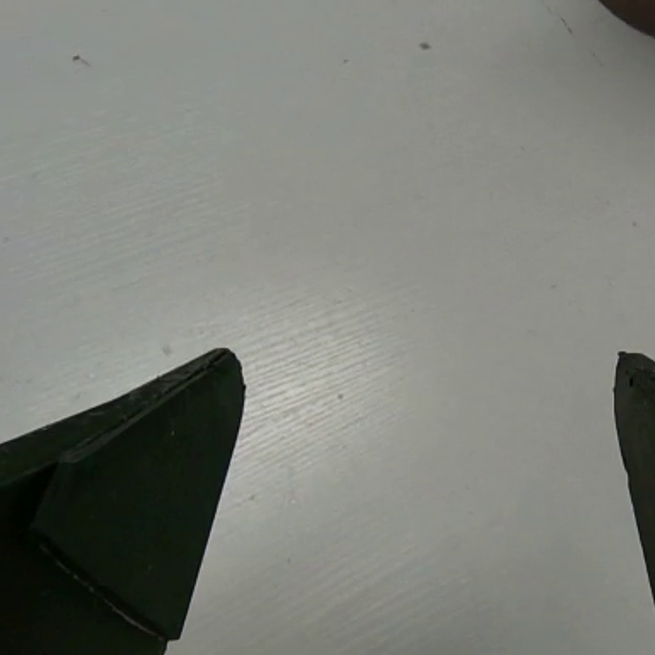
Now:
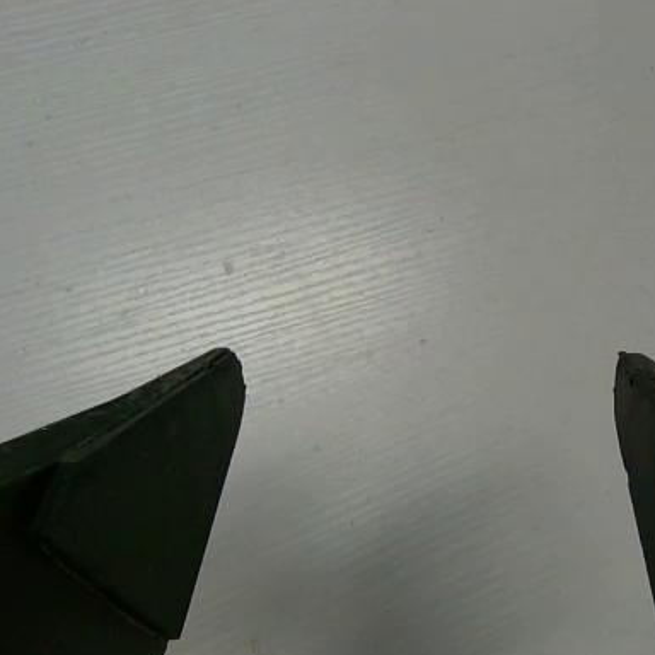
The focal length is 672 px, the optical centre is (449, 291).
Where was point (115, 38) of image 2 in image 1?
[61, 170]
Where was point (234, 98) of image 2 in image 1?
[164, 208]
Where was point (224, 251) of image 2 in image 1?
[162, 336]
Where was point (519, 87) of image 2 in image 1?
[408, 176]
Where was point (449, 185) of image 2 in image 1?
[354, 262]
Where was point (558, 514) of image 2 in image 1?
[474, 535]
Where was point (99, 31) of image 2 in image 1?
[47, 166]
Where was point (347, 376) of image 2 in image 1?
[275, 431]
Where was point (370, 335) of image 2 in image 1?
[294, 394]
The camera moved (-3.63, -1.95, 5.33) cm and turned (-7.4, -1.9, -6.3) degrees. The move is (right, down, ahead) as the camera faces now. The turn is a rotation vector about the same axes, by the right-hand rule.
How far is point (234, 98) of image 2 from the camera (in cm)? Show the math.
Same point in image 1: (164, 208)
Lens distortion: small
Corrected for the turn = (164, 208) rotated by (7.4, 1.9, 6.3) degrees = (198, 89)
Disparity in x = 198 - 234 = -36 px
Pixels from centre = 198 - 449 = -251 px
Depth = (focal length * move right - pixels from centre * move ahead) / disparity = (672 * (-3.63) - (-251) * 5.33) / (-36) = (-2439.36 - (-1337.83)) / (-36) = -1101.53 / (-36) = 30.6 cm
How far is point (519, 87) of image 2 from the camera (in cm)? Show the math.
Same point in image 1: (408, 176)
Lens distortion: small
Corrected for the turn = (408, 176) rotated by (7.4, 1.9, 6.3) degrees = (447, 82)
Disparity in x = 447 - 519 = -72 px
Pixels from centre = 447 - 449 = -2 px
Depth = (focal length * move right - pixels from centre * move ahead) / disparity = (672 * (-3.63) - (-2) * 5.33) / (-72) = (-2439.36 - (-10.66)) / (-72) = -2428.7 / (-72) = 33.7 cm
